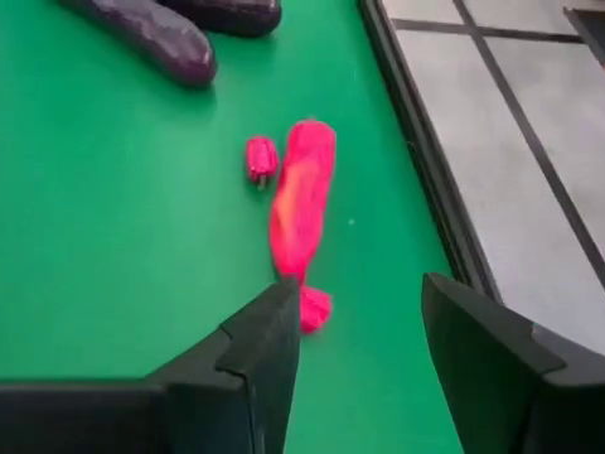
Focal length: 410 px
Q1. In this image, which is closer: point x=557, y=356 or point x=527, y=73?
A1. point x=557, y=356

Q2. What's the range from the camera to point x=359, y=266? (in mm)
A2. 334

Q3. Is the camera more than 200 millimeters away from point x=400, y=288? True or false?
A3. true

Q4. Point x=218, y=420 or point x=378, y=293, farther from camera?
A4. point x=378, y=293

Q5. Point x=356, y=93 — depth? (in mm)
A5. 433

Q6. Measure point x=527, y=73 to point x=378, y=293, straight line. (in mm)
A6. 2154

